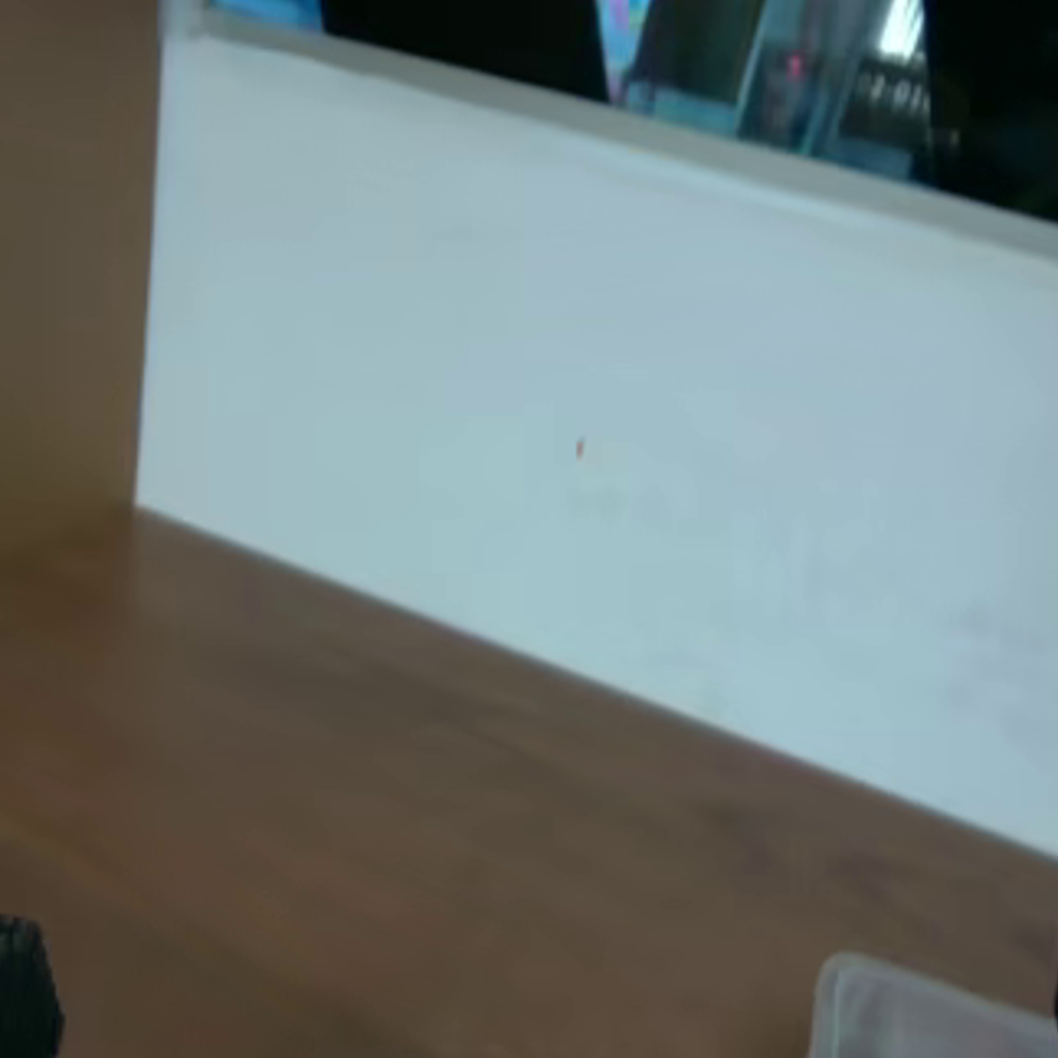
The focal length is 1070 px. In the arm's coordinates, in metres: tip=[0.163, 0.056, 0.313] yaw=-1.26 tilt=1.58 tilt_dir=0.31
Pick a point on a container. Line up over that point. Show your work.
Container: pixel (922, 1039)
Going straight down, the gripper lands: below the picture
Gap right in the picture ≈ 0.225 m
Gap up in the picture ≈ 0.241 m
Picture right, in the arm's axes = (cos(yaw), sin(yaw)) = (cos(-1.26), sin(-1.26)) = (0.306, -0.952)
Picture up, in the arm's axes = (-sin(yaw), cos(yaw)) = (0.952, 0.306)
Move = gap right * picture right + gap up * picture up = 0.225 * (0.306, -0.952) + 0.241 * (0.952, 0.306) = (0.298, -0.140) m
Goal = tip + move = (0.163, 0.056) + (0.298, -0.140) = (0.461, -0.084) m
Length of the move = sqrt(0.298^2 + (-0.140)^2) = 0.329 m
Already lined up (within 0.02 m)? 0.329 >= 0.02, so no
